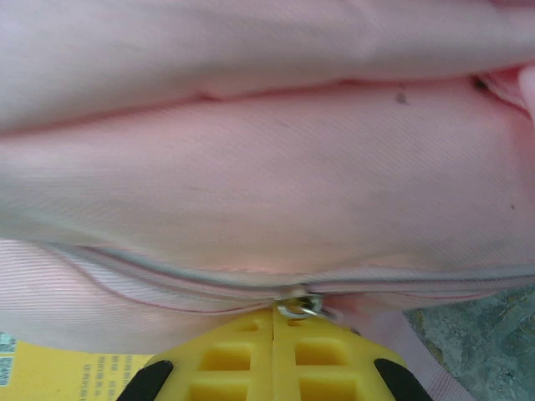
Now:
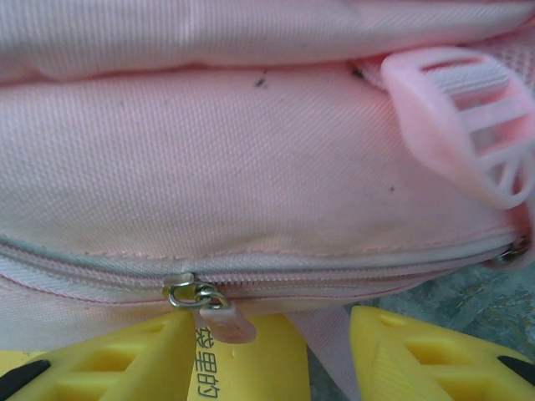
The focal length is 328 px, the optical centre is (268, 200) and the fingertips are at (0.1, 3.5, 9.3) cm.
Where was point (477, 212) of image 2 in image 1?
out of view
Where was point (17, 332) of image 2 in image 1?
[107, 339]
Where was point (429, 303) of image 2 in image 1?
[471, 310]
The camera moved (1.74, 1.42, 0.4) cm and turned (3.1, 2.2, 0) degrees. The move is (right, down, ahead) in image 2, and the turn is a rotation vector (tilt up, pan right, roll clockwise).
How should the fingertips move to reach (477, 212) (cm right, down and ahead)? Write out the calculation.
In image 1: out of view, so can't triangulate
Estimated depth: about 8.2 cm
Right of the camera = (x - centre x) * depth / focal length = (477 - 268) * 8.2 / 328 = 5.2 cm
Down from the camera = (y - centre y) * depth / focal length = (212 - 200) * 8.2 / 328 = 0.3 cm
Offset = (right, down, depth) - fingertips = (5.2, 0.3, 8.2) - (0.1, 3.5, 9.3) = (5.1, -3.2, -1.1) cm
Between the fingers? no
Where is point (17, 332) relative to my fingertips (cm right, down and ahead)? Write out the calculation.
In image 1: (107, 339)
Lens distortion: small
Corrected for the turn = (107, 339) rotated by (-3.1, -2.2, 0) degrees = (87, 364)
Parallax in x = 87 - 17 = 70 px
Pixels from centre = 87 - 268 = -181 px
Depth = (focal length * move right - pixels from centre * move ahead) / parallax = (328 * 1.74 - (-181) * 0.4) / 70 = (570.72 - (-72.4)) / 70 = 643.12 / 70 = 9.2 cm
Right of the camera = (x - centre x) * depth / focal length = (17 - 268) * 9.2 / 328 = -7.0 cm
Down from the camera = (y - centre y) * depth / focal length = (332 - 200) * 9.2 / 328 = 3.7 cm
Offset = (right, down, depth) - fingertips = (-7.0, 3.7, 9.2) - (0.1, 3.5, 9.3) = (-7.1, 0.2, -0.1) cm
Between the fingers? no
